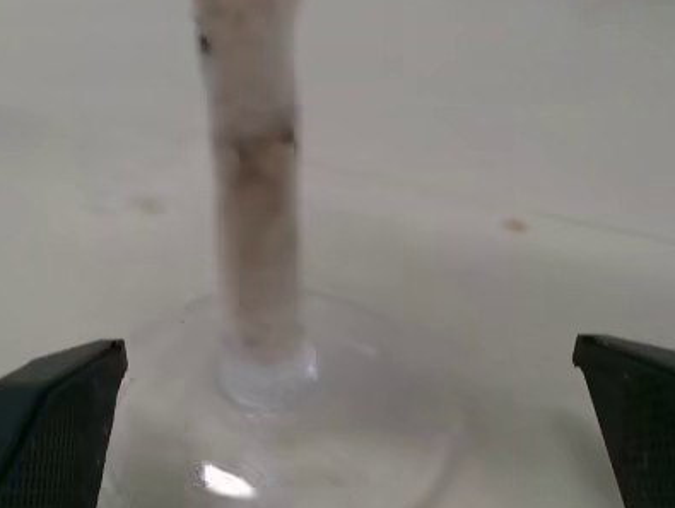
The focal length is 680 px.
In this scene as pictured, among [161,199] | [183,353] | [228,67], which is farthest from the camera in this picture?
[161,199]

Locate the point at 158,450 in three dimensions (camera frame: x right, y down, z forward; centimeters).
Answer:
(-3.1, 3.4, 11.5)

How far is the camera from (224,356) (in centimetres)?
13.3

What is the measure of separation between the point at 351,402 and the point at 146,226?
8.1cm

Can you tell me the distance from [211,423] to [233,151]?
51mm

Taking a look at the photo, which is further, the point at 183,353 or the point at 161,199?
the point at 161,199

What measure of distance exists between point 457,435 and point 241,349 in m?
0.043

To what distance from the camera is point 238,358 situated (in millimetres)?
132

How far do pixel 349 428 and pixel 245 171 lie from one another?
50mm

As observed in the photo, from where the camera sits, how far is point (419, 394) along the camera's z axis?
5.02 inches

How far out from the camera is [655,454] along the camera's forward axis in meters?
0.084

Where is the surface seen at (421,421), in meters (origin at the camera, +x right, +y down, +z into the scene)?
(0.015, 0.030, 0.123)

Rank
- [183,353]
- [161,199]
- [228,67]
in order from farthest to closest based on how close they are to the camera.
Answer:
1. [161,199]
2. [183,353]
3. [228,67]

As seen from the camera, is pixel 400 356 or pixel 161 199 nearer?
pixel 400 356

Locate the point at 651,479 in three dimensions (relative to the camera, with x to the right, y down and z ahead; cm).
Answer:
(3.8, 2.8, 8.4)

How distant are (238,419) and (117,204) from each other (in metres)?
0.091

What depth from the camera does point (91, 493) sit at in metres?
0.081

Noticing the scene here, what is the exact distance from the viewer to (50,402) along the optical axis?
0.070m

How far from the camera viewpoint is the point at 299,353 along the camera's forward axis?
134mm

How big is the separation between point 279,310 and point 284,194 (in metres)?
0.025

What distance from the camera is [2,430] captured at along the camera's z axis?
0.064m

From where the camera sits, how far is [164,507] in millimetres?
105
